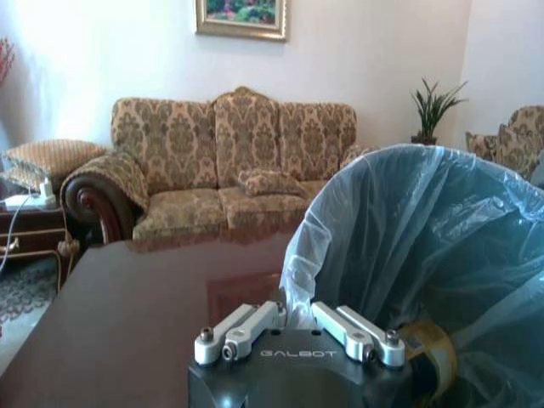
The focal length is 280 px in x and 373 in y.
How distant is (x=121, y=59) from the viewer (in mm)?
2175

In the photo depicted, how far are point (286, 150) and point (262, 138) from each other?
228 mm

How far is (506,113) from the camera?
2.680 meters

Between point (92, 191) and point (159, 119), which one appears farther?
point (159, 119)

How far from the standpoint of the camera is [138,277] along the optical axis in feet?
3.115

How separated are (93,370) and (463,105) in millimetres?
3712

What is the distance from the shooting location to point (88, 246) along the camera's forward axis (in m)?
1.549

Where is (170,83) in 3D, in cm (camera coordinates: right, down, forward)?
(-87.6, -77.0, 231.3)

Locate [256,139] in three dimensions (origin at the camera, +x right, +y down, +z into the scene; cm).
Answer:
(-15.5, -41.1, 228.3)

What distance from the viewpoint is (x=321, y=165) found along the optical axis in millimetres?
2447

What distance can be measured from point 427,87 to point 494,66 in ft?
1.956

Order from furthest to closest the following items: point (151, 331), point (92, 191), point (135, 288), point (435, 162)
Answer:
point (92, 191) > point (135, 288) > point (151, 331) > point (435, 162)

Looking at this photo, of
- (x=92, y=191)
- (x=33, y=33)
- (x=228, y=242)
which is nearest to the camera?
(x=228, y=242)

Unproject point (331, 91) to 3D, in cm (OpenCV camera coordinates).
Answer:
(56.6, -85.7, 275.1)

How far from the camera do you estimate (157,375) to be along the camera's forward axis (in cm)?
60.2

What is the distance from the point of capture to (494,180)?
0.863ft

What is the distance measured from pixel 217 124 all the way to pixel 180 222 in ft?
2.714

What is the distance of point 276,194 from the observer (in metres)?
1.945

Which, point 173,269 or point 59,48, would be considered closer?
point 173,269

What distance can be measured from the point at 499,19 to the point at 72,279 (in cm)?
370.7

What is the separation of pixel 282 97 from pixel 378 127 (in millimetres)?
1118

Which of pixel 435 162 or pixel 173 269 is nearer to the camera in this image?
pixel 435 162

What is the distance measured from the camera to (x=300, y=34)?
8.380 feet
